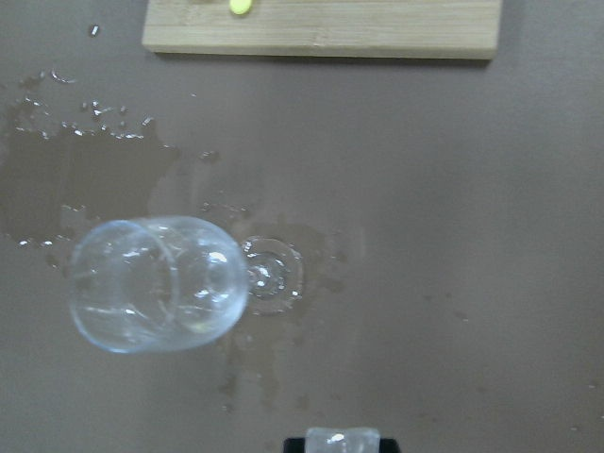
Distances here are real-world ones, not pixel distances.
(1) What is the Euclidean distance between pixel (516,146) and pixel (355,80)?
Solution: Approx. 5.7 inches
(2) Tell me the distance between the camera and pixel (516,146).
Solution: Approx. 13.5 inches
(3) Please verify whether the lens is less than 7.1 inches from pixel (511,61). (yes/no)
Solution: No
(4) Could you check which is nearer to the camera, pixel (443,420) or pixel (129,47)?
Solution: Pixel (443,420)
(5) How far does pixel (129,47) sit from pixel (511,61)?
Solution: Approx. 14.6 inches
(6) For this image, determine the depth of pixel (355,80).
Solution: Approx. 15.2 inches
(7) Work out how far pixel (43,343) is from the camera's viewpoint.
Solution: Approx. 17.9 inches
